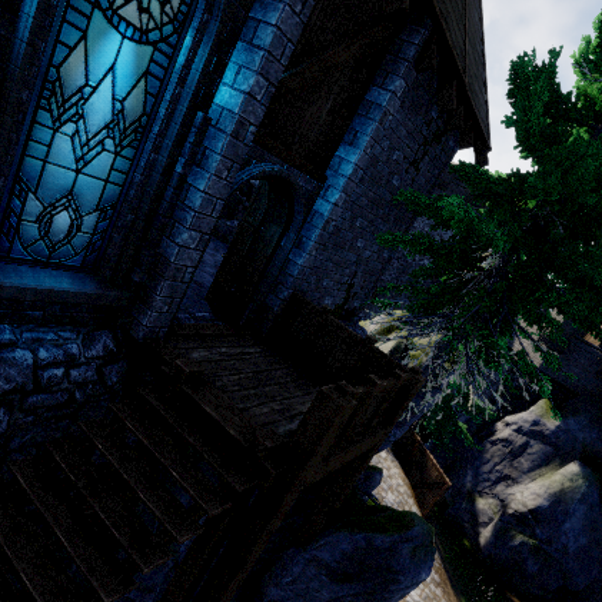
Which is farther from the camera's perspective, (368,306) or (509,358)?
(368,306)

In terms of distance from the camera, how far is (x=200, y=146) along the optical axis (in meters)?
5.77

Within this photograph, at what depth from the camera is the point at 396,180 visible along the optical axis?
10.7 meters

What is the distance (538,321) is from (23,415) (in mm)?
10128

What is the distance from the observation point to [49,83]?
429 cm

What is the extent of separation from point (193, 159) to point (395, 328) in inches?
433

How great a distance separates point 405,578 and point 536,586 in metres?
16.0

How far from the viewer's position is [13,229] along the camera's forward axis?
464cm

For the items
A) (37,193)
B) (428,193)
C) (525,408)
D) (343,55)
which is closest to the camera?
(37,193)

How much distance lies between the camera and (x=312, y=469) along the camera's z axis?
16.7ft

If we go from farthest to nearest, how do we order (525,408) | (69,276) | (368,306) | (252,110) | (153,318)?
1. (368,306)
2. (525,408)
3. (153,318)
4. (252,110)
5. (69,276)

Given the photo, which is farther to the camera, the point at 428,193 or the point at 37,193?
the point at 428,193

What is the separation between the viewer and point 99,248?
5.54 metres

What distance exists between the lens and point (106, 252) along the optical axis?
5.62 meters

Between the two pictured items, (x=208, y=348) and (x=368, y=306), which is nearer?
(x=208, y=348)

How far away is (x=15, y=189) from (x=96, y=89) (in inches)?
49.8

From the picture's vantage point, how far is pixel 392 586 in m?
8.44

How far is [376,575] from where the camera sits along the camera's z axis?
828cm

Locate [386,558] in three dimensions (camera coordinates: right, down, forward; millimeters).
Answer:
(1608, 4869, 8252)

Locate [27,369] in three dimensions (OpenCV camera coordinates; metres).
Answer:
(-3.02, 0.77, 4.85)

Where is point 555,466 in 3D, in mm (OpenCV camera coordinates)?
(12417, 8202, 22281)

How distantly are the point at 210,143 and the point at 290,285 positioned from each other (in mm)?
3394

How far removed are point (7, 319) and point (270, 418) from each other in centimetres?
337
